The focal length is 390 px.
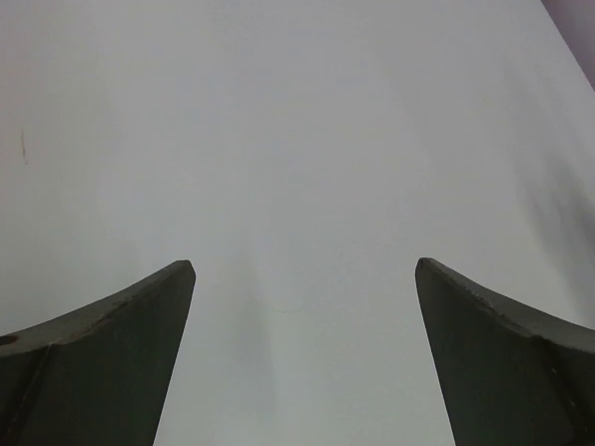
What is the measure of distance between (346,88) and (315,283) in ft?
0.70

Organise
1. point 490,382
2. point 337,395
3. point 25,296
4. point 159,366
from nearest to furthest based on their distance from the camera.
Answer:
point 490,382 → point 159,366 → point 25,296 → point 337,395

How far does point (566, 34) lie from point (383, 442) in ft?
2.77

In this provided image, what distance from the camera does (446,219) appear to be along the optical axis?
15.22 inches

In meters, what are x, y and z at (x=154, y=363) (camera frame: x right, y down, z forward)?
(-0.041, 0.041, 0.113)

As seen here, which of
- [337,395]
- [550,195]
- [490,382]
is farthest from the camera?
[550,195]

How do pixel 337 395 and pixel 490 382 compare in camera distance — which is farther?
pixel 337 395

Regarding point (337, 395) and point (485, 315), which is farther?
point (337, 395)

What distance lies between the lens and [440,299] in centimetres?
12.3

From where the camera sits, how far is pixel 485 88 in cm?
51.7

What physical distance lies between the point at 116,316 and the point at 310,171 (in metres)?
0.26

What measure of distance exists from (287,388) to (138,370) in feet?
0.57

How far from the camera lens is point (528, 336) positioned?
0.07 m

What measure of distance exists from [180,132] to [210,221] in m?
0.07

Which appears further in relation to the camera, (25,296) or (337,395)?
(337,395)

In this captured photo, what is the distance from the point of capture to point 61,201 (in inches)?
9.65

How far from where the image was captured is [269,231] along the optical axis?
298 millimetres

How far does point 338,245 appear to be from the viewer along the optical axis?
0.32m

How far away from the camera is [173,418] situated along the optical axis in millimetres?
225

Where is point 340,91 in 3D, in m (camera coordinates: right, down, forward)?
(0.044, -0.133, 0.393)

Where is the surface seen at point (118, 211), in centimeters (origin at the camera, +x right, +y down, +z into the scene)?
(-11.7, -0.8, 25.7)

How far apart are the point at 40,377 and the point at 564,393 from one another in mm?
88

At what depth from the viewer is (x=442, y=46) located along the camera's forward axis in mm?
512
